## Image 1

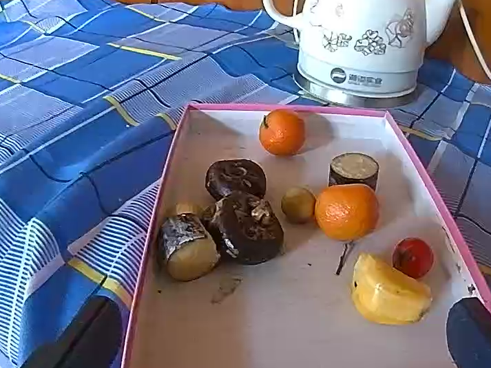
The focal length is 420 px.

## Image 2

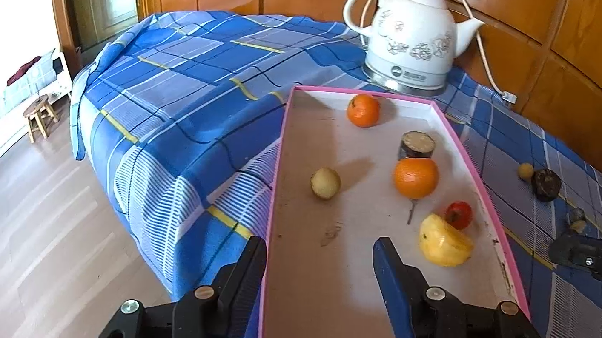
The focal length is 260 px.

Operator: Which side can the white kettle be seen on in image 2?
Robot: Right
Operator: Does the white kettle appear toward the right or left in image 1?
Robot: Right
